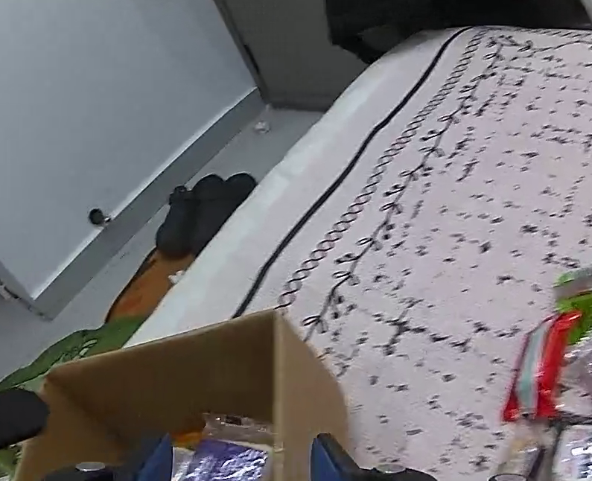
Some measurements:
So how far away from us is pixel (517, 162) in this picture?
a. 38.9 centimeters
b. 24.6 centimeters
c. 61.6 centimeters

a

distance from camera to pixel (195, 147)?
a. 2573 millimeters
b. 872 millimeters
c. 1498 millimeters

c

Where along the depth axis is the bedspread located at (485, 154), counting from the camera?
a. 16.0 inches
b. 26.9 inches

a

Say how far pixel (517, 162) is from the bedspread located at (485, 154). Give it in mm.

27 millimeters

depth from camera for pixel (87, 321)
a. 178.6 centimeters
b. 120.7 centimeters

b

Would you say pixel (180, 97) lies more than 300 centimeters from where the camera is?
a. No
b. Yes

a

